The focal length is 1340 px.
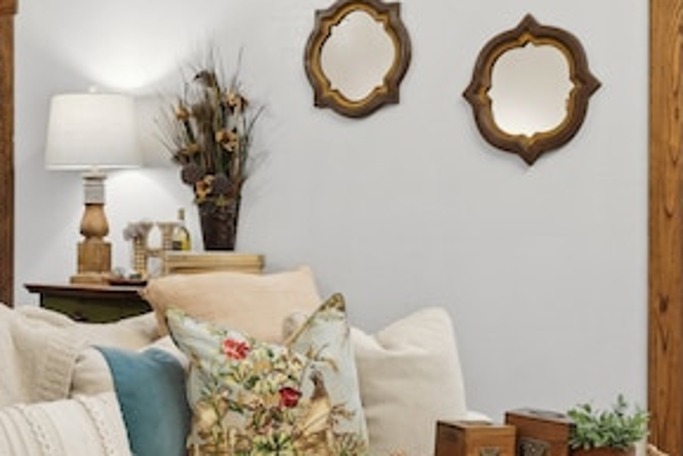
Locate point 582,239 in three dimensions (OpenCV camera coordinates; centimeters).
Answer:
(73, 4, 416)

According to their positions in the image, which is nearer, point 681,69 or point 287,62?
point 681,69

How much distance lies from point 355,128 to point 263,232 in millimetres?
531

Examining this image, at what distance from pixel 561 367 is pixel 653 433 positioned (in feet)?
1.13

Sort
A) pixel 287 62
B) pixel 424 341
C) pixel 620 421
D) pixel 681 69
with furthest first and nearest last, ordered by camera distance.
1. pixel 287 62
2. pixel 681 69
3. pixel 424 341
4. pixel 620 421

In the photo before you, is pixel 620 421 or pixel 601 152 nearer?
pixel 620 421

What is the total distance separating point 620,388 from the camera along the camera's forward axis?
4.09 m

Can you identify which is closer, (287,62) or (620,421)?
(620,421)

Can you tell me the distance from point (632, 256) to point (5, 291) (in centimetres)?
280

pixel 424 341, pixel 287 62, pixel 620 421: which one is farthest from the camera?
pixel 287 62

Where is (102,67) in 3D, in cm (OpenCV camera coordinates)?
(-95, -64, 532)

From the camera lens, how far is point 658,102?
13.2ft

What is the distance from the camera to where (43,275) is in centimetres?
550

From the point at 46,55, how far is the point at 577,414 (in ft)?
11.4

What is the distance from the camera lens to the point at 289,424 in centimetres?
299

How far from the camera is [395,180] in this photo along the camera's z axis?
178 inches

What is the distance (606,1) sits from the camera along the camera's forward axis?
4129mm

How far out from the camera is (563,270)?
4191mm

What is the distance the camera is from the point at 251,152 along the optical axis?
4872 mm

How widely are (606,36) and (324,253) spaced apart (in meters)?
1.22

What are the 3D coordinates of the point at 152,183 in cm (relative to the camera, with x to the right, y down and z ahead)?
(-73, -17, 517)

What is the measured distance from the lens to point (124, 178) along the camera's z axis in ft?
17.3

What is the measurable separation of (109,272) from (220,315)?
1.53 m
